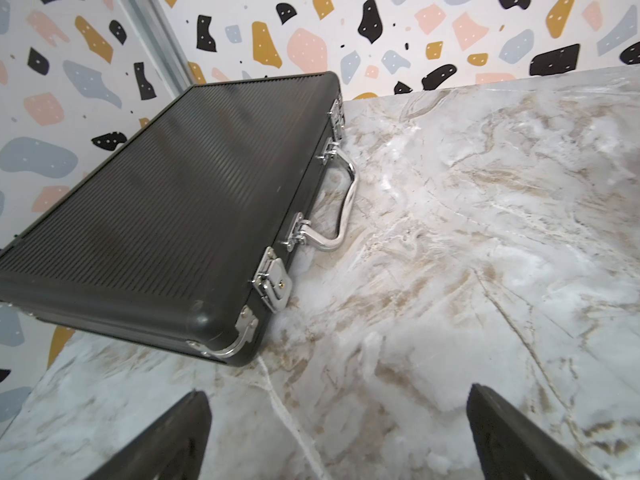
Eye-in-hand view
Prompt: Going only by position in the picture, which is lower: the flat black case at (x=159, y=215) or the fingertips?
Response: The fingertips

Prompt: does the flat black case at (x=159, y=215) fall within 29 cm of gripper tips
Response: Yes

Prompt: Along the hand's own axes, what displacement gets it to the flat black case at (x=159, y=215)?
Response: Left: 12.8 cm, up: 2.1 cm and forward: 12.0 cm

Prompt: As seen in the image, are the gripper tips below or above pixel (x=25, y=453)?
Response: Above

